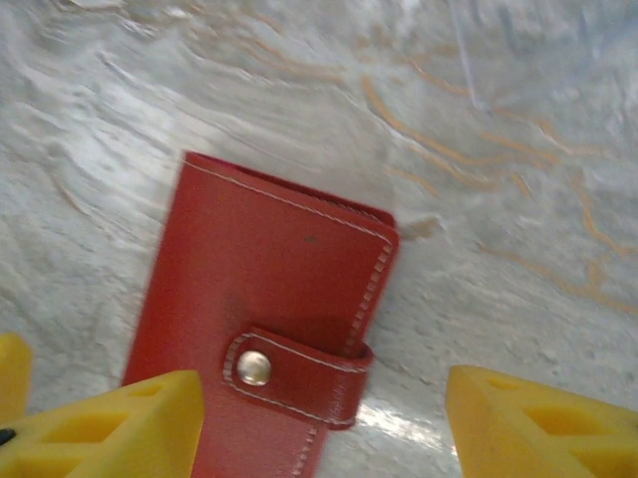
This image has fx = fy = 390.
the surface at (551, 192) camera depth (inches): 4.2
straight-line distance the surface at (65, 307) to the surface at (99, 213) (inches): 1.7
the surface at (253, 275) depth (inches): 4.5
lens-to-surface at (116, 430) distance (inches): 2.6
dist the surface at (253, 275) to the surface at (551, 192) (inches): 3.4
